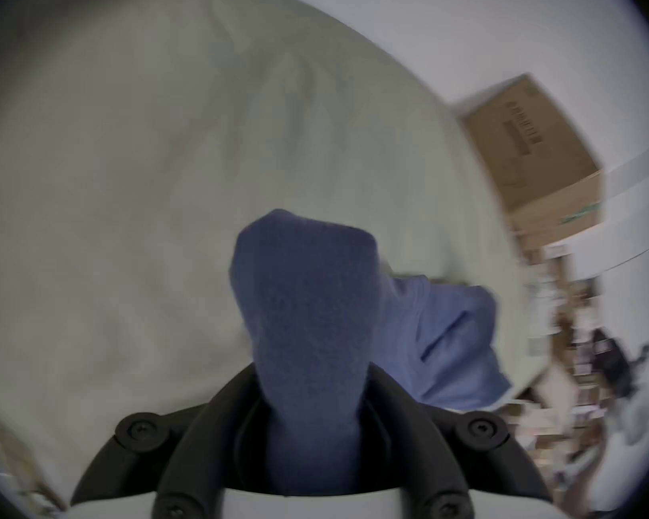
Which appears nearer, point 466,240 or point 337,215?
point 337,215

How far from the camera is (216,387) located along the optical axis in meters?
0.124

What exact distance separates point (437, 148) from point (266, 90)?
30.7cm

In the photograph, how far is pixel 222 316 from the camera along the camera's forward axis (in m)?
0.138

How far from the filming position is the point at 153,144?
132 mm

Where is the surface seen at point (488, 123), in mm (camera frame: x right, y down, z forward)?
(807, -636, 779)

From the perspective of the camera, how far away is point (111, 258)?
0.354 ft

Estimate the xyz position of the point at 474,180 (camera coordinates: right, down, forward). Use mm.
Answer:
(326, -164, 401)

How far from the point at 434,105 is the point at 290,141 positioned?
1.586 ft

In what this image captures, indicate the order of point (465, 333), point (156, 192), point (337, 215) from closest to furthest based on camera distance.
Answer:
point (156, 192), point (337, 215), point (465, 333)

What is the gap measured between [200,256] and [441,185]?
33.1cm

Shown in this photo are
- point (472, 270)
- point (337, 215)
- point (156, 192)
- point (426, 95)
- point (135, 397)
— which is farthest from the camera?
point (426, 95)

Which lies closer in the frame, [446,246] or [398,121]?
[446,246]

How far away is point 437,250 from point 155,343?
29.0 cm

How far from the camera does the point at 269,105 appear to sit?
7.62 inches

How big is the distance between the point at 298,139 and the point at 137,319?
20.4cm

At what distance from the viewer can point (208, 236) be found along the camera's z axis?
14.4 cm

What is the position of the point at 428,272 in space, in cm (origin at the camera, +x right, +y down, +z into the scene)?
(11.5, 1.6, 23.5)

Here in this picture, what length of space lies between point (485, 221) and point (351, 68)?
0.372m

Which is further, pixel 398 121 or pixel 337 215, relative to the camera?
pixel 398 121

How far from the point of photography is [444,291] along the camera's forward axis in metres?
0.240

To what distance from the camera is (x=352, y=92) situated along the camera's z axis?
0.272m

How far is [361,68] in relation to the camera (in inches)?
12.66
